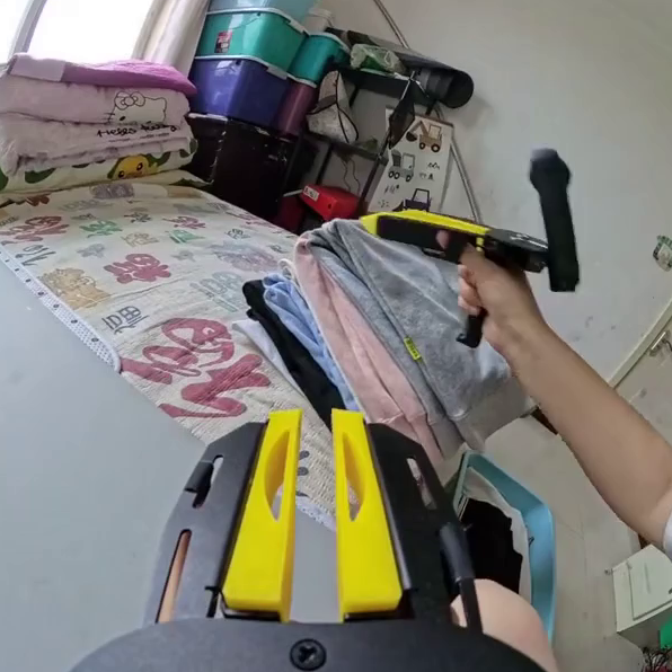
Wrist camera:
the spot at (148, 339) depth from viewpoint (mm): 505
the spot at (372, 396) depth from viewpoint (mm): 510
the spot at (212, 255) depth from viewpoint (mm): 902
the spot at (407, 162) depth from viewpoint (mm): 2025
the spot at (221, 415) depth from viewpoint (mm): 447
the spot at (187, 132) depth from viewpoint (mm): 1299
